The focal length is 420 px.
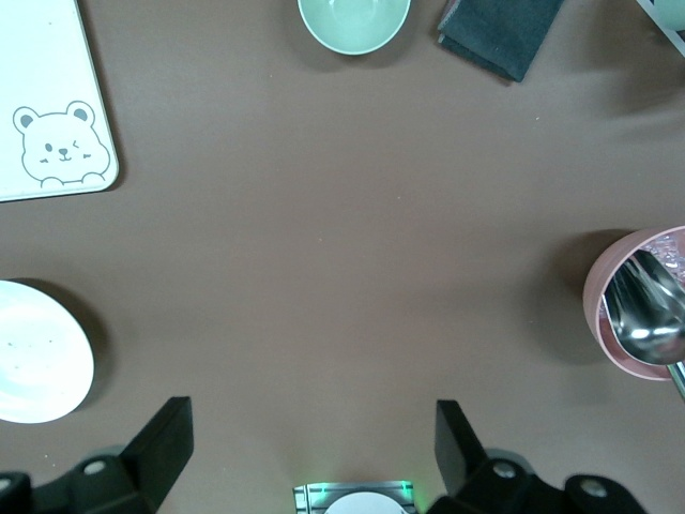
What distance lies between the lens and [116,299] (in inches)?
22.99

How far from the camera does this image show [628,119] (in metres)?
0.506

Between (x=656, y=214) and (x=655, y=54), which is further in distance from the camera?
(x=656, y=214)

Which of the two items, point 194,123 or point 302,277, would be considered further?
point 302,277

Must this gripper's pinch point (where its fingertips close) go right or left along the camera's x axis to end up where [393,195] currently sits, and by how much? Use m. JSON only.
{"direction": "right", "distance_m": 0.073}

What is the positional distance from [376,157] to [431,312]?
8.91 inches

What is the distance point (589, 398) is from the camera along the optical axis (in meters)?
0.620

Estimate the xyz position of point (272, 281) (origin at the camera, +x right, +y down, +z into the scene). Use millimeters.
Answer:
(-100, 31, 572)

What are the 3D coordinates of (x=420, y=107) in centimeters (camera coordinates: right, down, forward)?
(9.2, -18.5, 50.6)

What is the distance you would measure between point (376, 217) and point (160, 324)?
1.133ft

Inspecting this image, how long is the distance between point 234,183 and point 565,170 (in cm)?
42.4

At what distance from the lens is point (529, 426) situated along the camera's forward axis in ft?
2.084

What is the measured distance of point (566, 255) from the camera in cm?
55.7

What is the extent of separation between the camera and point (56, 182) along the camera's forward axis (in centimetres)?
53.3

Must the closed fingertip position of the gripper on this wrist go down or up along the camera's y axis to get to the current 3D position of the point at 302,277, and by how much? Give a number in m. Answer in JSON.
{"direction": "up", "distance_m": 0.034}

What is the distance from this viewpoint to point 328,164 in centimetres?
52.7

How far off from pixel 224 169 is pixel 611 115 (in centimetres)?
48.8

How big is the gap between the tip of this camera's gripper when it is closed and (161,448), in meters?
0.060

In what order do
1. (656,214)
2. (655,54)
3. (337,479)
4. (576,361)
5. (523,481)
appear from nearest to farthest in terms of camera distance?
1. (523,481)
2. (655,54)
3. (656,214)
4. (576,361)
5. (337,479)

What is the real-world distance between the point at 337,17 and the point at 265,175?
202 mm

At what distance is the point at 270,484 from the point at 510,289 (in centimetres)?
49.0

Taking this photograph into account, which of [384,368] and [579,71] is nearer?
[579,71]

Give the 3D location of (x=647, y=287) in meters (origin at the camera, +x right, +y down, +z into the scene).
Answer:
(0.367, 0.035, 0.499)

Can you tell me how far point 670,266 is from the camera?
0.517m

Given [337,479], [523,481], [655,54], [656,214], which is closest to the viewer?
[523,481]

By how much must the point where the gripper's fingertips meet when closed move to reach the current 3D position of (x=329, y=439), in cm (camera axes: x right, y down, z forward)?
(-1.4, 22.3, 48.2)

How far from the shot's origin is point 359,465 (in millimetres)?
660
